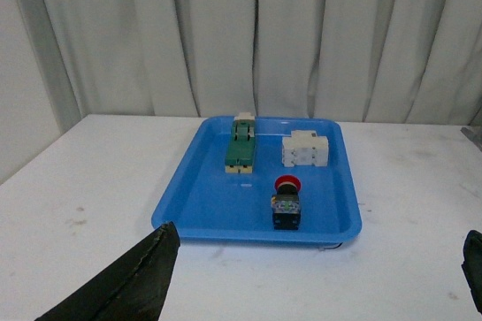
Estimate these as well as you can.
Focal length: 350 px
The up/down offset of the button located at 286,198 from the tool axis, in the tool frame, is 0.218 m down.
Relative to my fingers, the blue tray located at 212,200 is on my left.
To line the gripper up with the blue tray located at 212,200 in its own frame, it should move 0.111 m to the left and 0.251 m down.
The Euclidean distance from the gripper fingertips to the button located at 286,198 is 0.370 m.
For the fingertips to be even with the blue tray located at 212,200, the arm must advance 0.338 m.
